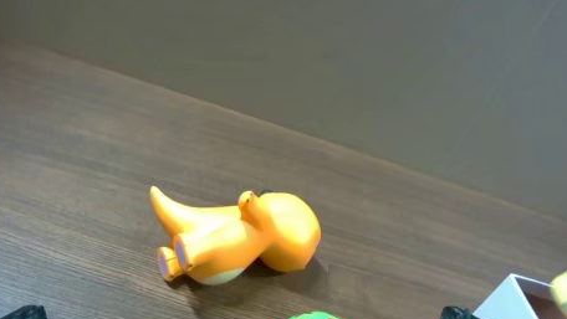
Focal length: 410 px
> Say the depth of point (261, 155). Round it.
54 centimeters
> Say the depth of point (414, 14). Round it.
55 centimeters
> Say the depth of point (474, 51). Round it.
57 centimeters
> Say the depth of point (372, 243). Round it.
45 centimeters
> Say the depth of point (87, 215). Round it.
34 centimeters
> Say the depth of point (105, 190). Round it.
37 centimeters
